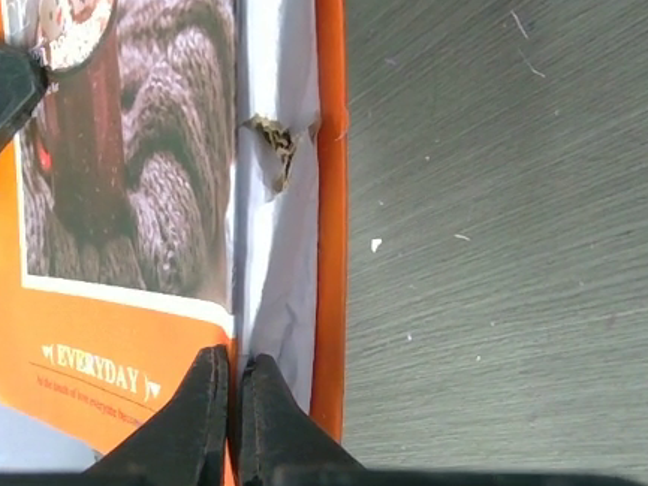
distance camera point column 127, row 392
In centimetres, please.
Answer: Around 18.0 cm.
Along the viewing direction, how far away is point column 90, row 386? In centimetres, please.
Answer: The camera is 19.9 cm from point column 90, row 386.
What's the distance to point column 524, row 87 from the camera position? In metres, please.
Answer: Its depth is about 0.342 m.
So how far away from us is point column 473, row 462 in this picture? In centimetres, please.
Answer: Looks like 39.7 cm.
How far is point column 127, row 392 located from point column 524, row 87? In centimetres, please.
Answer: About 25.5 cm, straight-line.
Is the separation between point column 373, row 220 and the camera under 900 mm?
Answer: Yep
